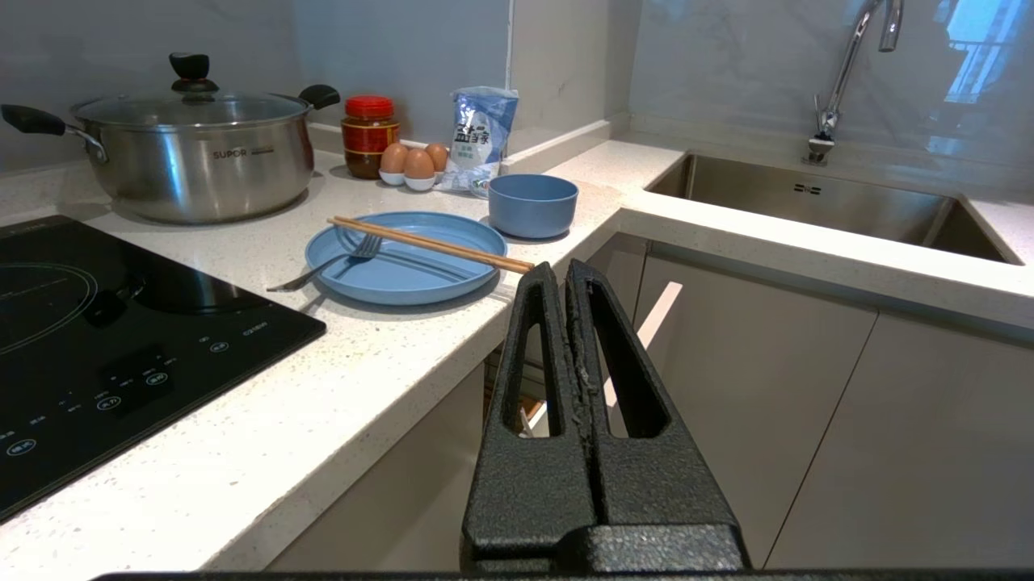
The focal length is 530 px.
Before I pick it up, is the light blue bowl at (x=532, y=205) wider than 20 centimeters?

No

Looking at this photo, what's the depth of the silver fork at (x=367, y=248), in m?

~0.574 meters

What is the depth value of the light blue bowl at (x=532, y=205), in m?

~0.617 meters

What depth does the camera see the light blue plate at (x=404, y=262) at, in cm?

~56.0 centimeters

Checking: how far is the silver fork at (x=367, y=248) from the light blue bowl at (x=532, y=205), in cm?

~19.4 centimeters

